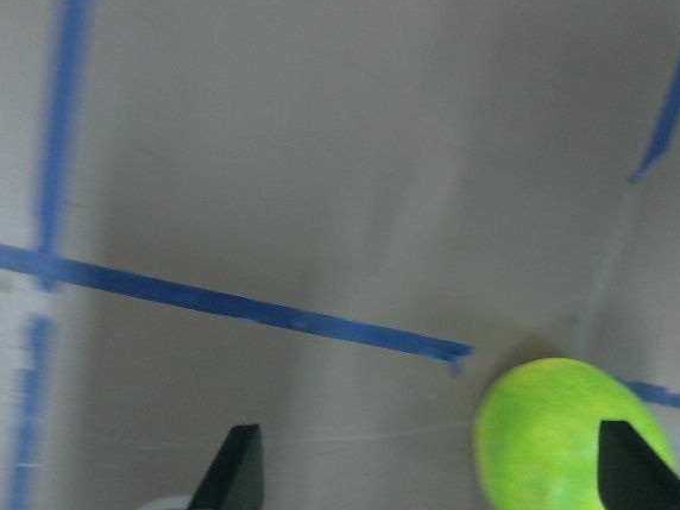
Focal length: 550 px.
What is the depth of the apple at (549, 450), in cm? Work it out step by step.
Real span ≈ 7.7 cm
Edge pixels: (488, 497), (628, 391)
Apparent span = √((628 - 488)² + (497 - 391)²) = 176 px
Distance = focal length × real span / apparent span = 550 × 7.7 / 176 = 24.1 cm
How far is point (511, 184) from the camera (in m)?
0.244
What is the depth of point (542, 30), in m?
0.230
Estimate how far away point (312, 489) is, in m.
0.265
